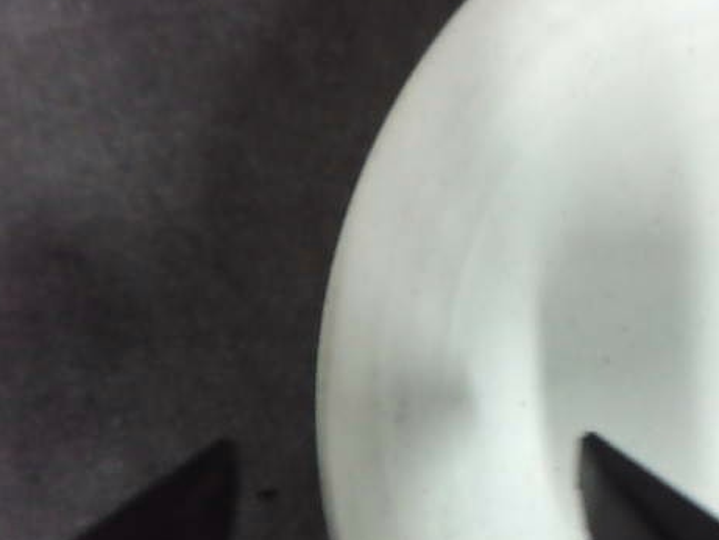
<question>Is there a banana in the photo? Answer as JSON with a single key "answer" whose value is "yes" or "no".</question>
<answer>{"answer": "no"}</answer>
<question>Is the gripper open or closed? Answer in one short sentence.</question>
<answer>The gripper is open, with a wide gap between its two fingers.</answer>
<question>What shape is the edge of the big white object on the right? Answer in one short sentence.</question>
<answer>Its edge is curved, like part of a circle or oval.</answer>
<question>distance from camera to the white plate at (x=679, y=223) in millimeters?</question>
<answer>About 143 mm</answer>
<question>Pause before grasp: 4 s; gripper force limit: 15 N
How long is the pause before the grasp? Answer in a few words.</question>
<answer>4 seconds</answer>
